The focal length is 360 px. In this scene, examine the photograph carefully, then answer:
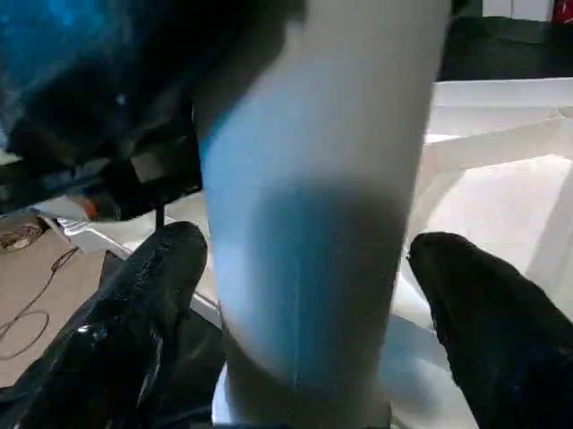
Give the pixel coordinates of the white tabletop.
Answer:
[502,180]

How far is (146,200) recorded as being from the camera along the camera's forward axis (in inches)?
6.50
